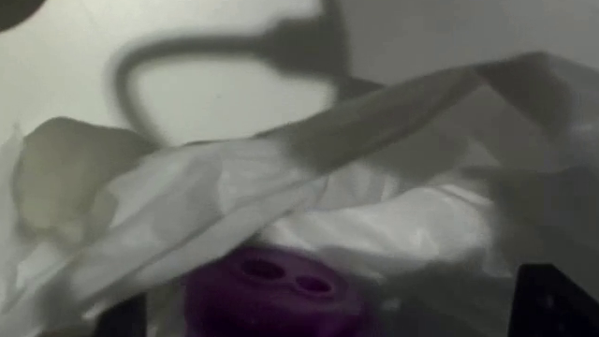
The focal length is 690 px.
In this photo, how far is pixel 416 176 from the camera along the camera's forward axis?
0.171 m

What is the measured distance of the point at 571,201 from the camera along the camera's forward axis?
18.1cm

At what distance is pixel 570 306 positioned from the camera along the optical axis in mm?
143

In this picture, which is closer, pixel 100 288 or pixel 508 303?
pixel 100 288

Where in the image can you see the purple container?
[270, 329]

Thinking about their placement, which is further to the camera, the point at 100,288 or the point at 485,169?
the point at 485,169

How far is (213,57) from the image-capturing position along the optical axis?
0.180m

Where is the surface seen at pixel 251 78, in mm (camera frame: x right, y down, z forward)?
(-13, -24, 181)

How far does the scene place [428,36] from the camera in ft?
0.586

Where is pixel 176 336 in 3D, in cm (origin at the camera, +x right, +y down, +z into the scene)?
(-3.3, 4.6, 18.2)

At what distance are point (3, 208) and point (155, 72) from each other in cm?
5.9

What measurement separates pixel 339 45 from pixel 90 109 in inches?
2.70

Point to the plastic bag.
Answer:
(208, 197)

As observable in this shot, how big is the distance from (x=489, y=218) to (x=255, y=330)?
71 mm

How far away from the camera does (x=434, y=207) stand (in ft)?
0.602

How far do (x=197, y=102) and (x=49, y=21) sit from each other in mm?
45

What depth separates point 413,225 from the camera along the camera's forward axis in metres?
0.185

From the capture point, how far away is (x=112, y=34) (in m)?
0.178

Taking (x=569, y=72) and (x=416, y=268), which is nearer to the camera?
(x=569, y=72)
